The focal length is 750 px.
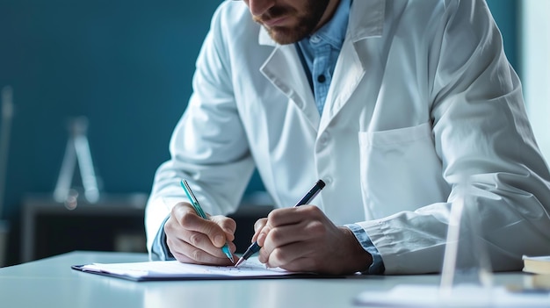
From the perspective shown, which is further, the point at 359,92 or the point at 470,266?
the point at 359,92

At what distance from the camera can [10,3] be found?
3.40 meters

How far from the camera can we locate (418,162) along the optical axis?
153 cm

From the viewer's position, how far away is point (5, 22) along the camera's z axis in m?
3.40

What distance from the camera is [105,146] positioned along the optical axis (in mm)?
3428

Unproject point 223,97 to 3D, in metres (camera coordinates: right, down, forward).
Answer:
(-0.13, -0.14, 1.87)

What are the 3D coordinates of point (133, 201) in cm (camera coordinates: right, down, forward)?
(-56, 19, 296)

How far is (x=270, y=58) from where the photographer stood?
1.74 meters

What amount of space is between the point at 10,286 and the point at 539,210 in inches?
34.0

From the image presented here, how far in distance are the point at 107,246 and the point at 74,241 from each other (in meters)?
0.16

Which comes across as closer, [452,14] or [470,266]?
[470,266]

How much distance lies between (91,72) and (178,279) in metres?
2.49

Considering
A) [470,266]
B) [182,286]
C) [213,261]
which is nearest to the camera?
[470,266]

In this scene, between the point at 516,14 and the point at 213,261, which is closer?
the point at 213,261

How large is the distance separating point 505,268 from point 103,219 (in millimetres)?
2231

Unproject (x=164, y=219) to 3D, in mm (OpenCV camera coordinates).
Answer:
(-223, 133, 1519)

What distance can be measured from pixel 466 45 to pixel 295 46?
43cm

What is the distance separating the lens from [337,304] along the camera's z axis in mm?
846

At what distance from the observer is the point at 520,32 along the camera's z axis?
11.1ft

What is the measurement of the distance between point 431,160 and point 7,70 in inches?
96.8

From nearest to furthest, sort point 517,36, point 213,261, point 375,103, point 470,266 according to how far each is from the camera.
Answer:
point 470,266, point 213,261, point 375,103, point 517,36

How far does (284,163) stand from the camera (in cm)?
174

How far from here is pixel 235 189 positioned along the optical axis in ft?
6.23
